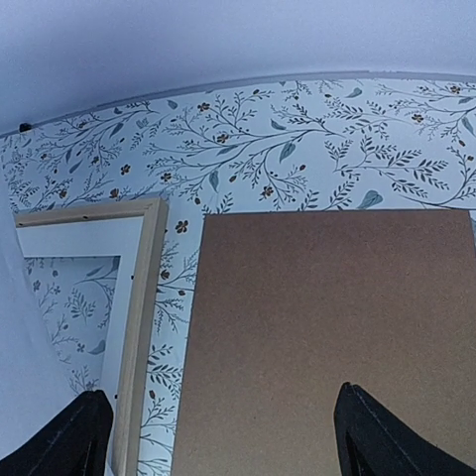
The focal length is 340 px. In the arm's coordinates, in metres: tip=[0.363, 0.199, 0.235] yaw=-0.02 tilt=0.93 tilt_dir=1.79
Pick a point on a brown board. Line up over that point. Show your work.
Brown board: pixel (314, 301)
Spot straight below the gripper: (292, 392)
Error right in the picture ≈ 0.027 m
Error up in the picture ≈ 0.086 m
Picture right, in the arm's axes = (cos(yaw), sin(yaw)) = (cos(-0.02), sin(-0.02)) = (1.000, -0.020)
Picture up, in the arm's axes = (-sin(yaw), cos(yaw)) = (0.020, 1.000)
Move = error right × picture right + error up × picture up = 0.027 × (1.000, -0.020) + 0.086 × (0.020, 1.000) = (0.029, 0.085) m
Target = tip + move = (0.363, 0.199) + (0.029, 0.085) = (0.392, 0.284) m
Length of the move = √(0.029² + 0.085²) = 0.090 m
Lined up to begin with (within 0.02 m)? 0.090 ≥ 0.02, so no
